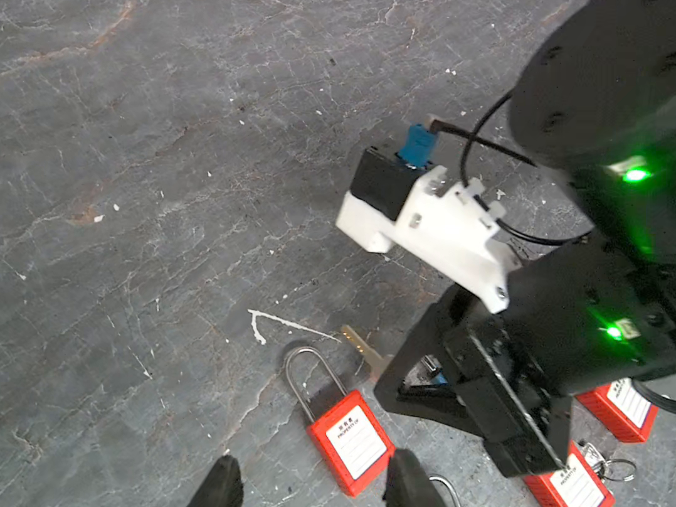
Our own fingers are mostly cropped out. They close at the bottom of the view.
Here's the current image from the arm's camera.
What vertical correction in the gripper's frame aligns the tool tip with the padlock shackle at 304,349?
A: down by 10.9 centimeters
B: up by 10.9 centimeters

A

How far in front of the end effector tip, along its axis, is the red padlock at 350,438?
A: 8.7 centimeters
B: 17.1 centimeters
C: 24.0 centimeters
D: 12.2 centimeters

D

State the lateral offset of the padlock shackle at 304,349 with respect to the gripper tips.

Left by 0.3 centimeters.

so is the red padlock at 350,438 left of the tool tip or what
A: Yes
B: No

B

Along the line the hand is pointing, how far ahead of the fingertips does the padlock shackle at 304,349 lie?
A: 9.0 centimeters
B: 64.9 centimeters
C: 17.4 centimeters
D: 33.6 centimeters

C

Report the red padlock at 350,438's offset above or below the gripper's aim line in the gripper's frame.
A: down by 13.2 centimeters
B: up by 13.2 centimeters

A

